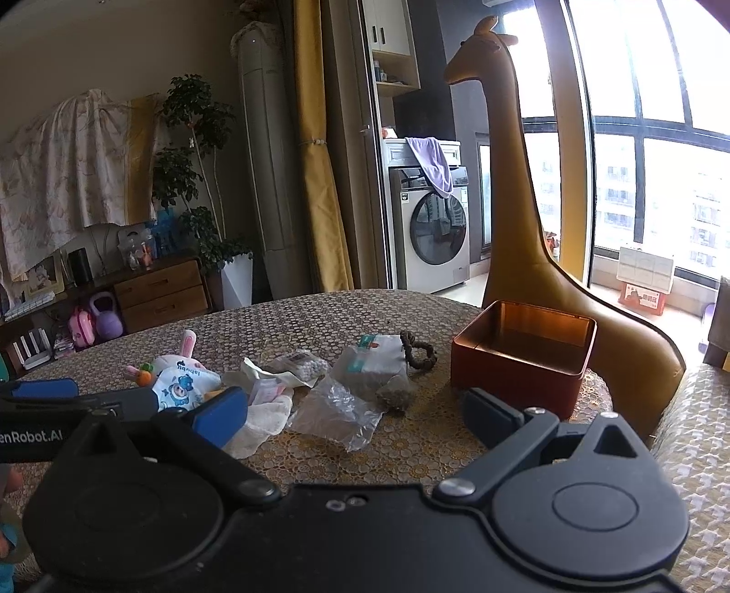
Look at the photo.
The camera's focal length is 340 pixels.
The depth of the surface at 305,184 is 166 cm.
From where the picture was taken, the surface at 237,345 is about 64 cm away.
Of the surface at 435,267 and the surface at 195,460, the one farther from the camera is the surface at 435,267.
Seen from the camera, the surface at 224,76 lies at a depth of 157 cm.
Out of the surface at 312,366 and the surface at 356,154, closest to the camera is the surface at 312,366.
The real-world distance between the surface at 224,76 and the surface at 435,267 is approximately 181 cm.
